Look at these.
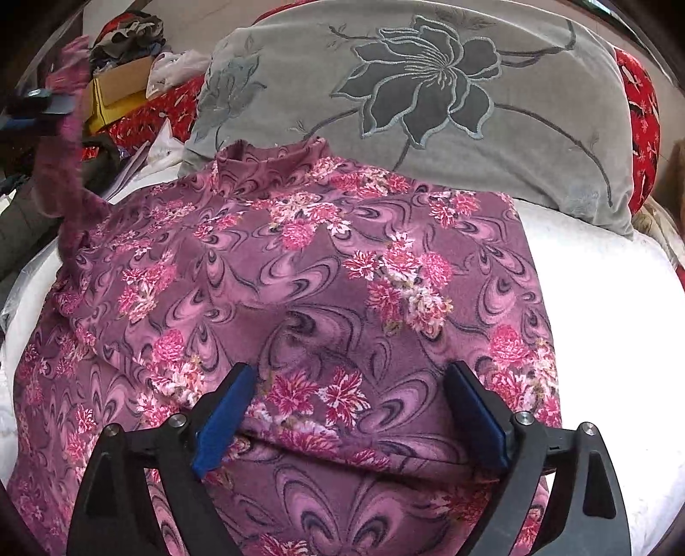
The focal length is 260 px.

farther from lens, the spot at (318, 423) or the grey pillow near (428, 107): the grey pillow near (428, 107)
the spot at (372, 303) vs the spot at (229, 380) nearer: the spot at (229, 380)
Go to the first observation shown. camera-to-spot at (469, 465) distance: 79 mm
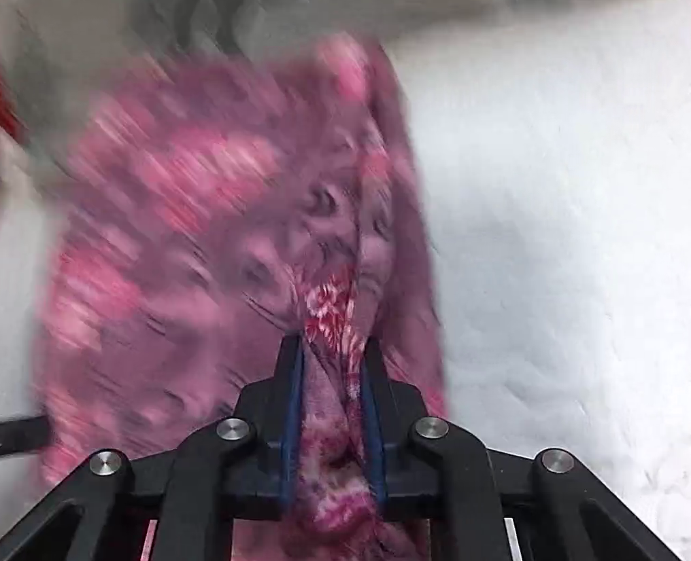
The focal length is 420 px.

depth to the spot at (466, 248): 167 mm
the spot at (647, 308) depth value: 123 mm
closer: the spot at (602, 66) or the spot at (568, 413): the spot at (568, 413)
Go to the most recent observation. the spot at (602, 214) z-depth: 146 mm
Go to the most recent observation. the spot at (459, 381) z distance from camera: 145 mm
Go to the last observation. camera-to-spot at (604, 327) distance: 129 mm
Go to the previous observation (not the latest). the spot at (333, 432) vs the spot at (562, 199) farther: the spot at (562, 199)
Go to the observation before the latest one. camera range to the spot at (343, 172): 193 mm
